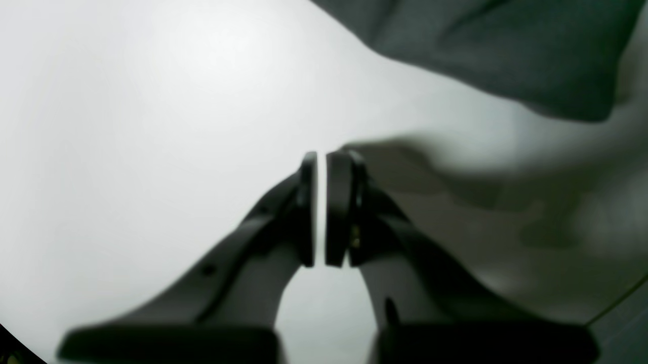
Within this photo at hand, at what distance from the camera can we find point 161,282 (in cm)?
18.2

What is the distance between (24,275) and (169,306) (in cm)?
26.3

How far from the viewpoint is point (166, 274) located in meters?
0.176

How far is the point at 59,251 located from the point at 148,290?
65 mm

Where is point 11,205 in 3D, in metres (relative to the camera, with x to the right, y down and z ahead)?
(-0.202, 0.013, 0.171)

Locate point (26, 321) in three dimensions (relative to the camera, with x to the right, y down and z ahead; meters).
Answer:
(-0.281, 0.127, 0.248)

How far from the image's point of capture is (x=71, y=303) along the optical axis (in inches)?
8.47

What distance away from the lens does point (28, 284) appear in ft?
0.703

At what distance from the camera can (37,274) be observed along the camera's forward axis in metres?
0.204

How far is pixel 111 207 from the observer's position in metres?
0.157

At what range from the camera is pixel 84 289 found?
20.1 centimetres

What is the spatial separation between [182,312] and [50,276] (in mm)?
239

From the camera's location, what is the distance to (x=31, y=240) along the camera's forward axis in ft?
0.605

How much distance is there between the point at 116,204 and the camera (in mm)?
155

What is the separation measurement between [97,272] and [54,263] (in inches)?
1.41

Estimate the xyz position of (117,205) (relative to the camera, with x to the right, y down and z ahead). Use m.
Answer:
(-0.120, 0.012, 0.155)
